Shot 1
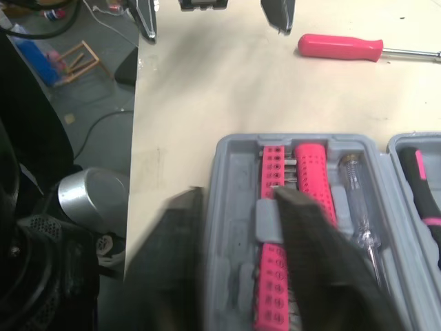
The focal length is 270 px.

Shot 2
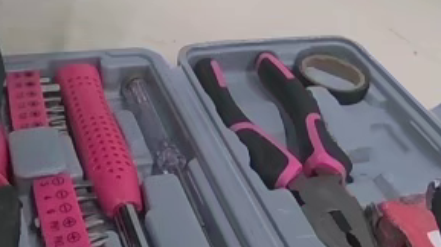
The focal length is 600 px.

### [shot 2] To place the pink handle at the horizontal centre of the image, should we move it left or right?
right

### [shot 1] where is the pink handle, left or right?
right

